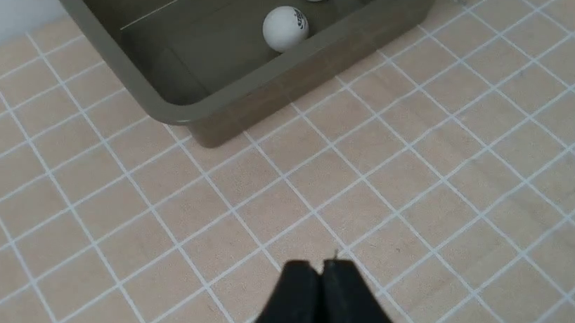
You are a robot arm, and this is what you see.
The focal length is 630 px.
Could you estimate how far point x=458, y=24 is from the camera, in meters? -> 0.580 m
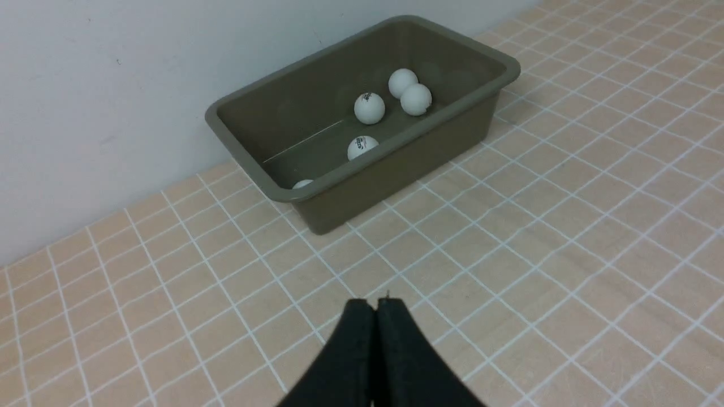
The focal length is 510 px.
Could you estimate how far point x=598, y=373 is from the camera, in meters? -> 0.387 m
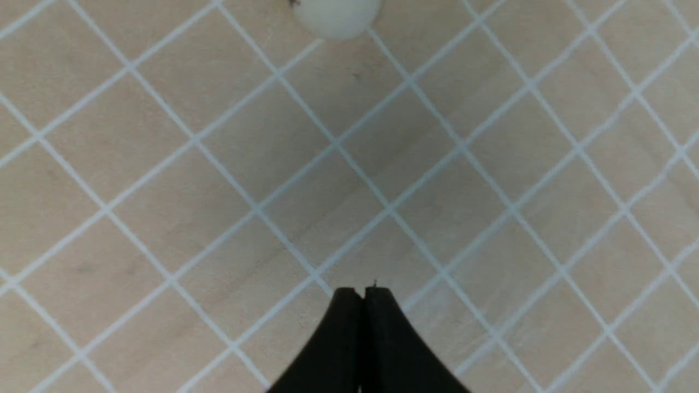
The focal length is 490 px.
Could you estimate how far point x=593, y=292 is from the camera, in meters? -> 0.250 m
